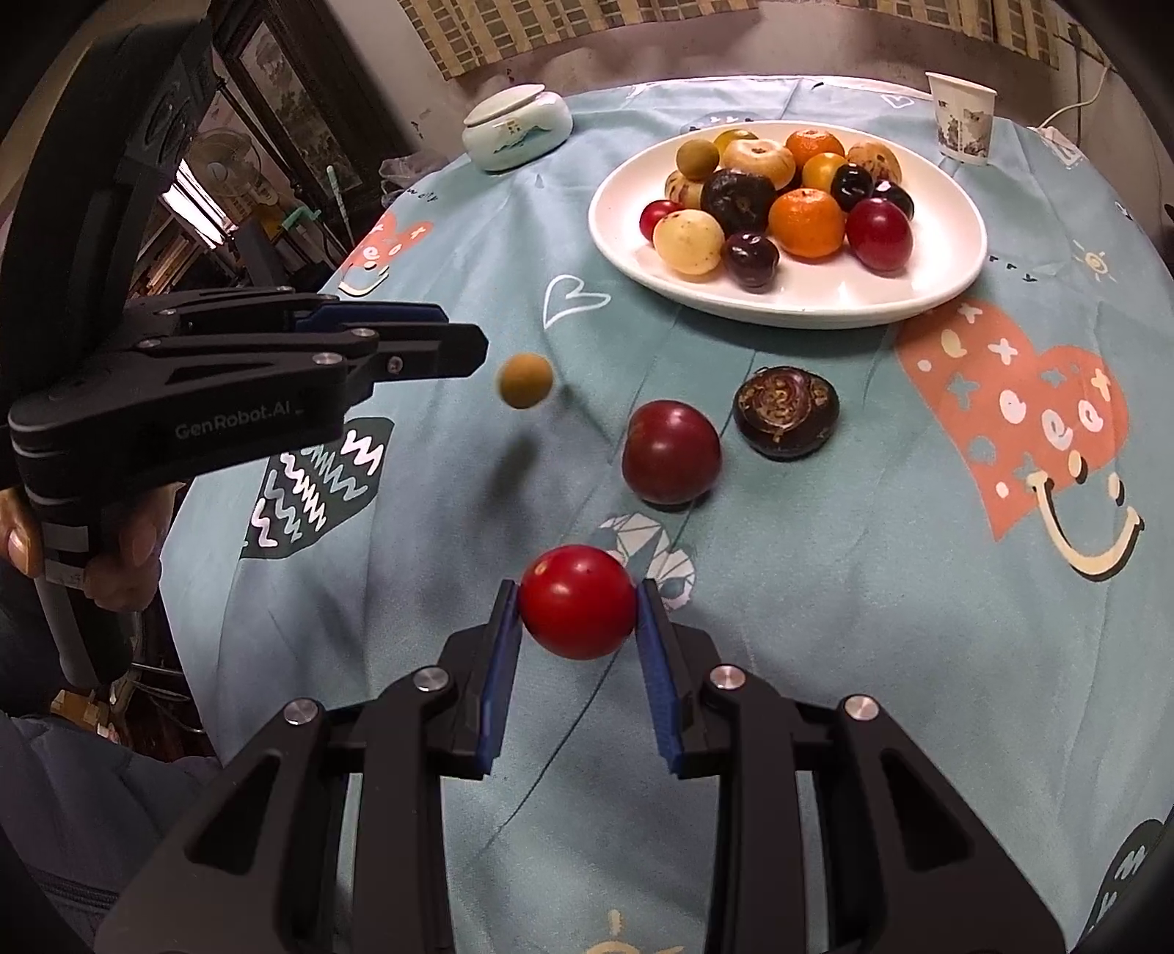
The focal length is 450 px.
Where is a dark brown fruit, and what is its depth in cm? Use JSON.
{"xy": [784, 413], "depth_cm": 15.8}
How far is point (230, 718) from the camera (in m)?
0.204
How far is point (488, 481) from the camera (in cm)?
21.9
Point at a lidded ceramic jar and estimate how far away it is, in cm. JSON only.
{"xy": [516, 125], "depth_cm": 38.5}
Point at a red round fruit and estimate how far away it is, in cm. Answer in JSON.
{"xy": [577, 600], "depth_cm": 10.6}
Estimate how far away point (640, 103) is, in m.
0.434
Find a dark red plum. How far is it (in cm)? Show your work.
Position in the image: (670, 450)
Opposite edges: (667, 509), (676, 400)
Apparent size = √((676 - 667)² + (509 - 400)²) = 109 px
Physical size ≈ 4.1 cm
Distance from the camera = focal length · physical size / apparent size = 450 · 4.1 / 109 = 16.9 cm
